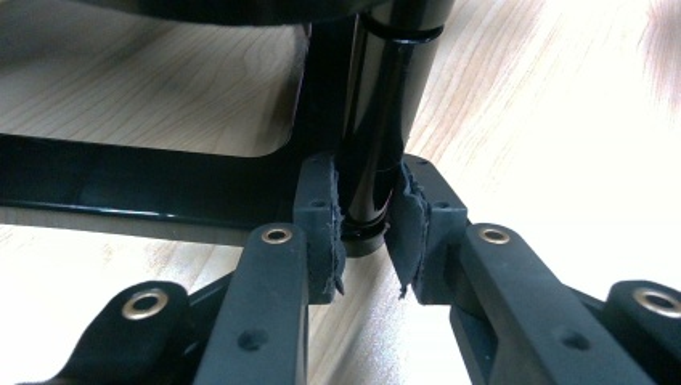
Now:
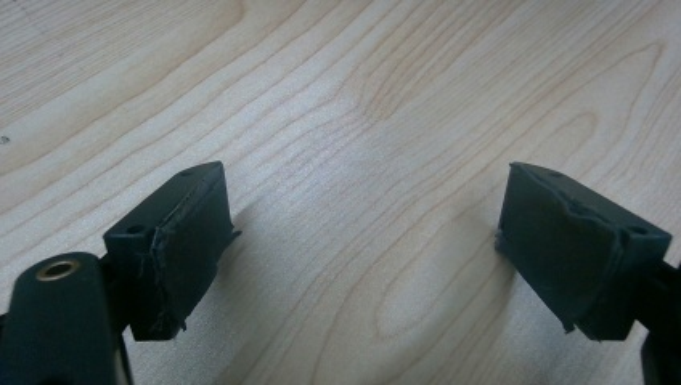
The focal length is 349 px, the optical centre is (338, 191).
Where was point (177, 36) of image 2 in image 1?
out of view
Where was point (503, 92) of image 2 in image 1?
out of view
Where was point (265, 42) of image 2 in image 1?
out of view
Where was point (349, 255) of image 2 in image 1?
out of view
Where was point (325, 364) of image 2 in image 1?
out of view
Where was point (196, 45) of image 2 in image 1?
out of view
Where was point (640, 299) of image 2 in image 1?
on the gripper
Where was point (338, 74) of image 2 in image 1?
out of view
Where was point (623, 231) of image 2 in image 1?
on the gripper
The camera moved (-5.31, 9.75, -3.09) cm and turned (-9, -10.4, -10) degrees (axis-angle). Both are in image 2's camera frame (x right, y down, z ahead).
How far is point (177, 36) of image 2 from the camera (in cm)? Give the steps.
Same point in image 1: out of view, so can't triangulate
Depth by eye ≈ 13.5 cm
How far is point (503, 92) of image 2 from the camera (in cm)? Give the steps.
Same point in image 1: out of view, so can't triangulate
Depth by eye ≈ 12.5 cm
